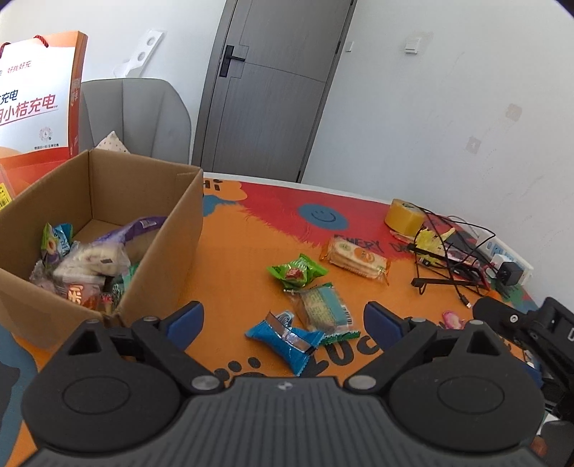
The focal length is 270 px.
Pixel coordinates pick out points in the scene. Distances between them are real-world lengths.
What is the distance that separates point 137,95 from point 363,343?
0.958 m

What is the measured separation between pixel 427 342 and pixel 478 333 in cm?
2.4

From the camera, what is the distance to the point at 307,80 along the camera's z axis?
1.674 m

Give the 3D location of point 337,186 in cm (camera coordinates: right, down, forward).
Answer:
(32.7, -33.1, 160.4)

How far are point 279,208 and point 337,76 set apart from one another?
5.474 feet

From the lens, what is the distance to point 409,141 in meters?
0.998

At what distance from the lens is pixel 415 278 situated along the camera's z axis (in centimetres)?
35.7

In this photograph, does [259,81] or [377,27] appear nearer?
[377,27]

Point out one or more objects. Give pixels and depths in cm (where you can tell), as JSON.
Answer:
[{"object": "yellow tape roll", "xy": [404, 215], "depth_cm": 49.3}, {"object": "paper bag", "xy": [40, 97]}, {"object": "cardboard box", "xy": [172, 230], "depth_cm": 18.5}, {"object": "grey chair", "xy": [144, 122], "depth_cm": 75.9}, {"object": "blue packet", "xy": [287, 340], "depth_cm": 21.4}, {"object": "orange cracker pack", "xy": [357, 258], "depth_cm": 34.6}]

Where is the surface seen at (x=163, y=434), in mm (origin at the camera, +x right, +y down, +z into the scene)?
(-24, 39, 40)

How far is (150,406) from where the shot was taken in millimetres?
47

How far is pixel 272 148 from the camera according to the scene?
6.363 feet

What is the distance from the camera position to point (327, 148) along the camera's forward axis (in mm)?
1738

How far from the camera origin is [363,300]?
1.033 ft

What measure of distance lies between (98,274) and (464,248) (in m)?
0.718

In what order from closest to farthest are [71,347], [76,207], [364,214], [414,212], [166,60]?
[71,347] → [76,207] → [414,212] → [364,214] → [166,60]

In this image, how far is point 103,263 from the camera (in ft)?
0.575

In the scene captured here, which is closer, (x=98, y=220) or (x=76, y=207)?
(x=76, y=207)
